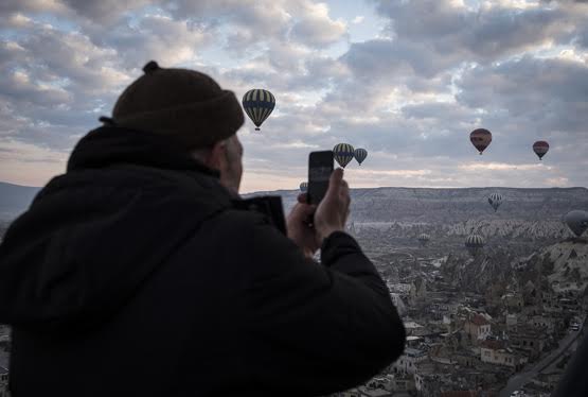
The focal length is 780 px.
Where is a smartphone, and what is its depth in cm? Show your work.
Pixel: (319, 175)
Edges: (314, 203), (323, 151)
Span in pixels = √((323 - 314)² + (203 - 151)²) = 53 px
Real span ≈ 12.2 cm
Distance from the camera = focal length · real span / span in pixels = 780 · 12.2 / 53 = 179.5 cm
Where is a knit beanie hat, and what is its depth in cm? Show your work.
Pixel: (178, 106)
Edges: (119, 98), (243, 117)
Span in pixels = √((243 - 119)² + (117 - 98)²) = 125 px
Real span ≈ 24.2 cm
Distance from the camera = focal length · real span / span in pixels = 780 · 24.2 / 125 = 151.0 cm
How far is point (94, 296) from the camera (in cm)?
126.3
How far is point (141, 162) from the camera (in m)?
1.41
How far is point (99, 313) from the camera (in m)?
1.28
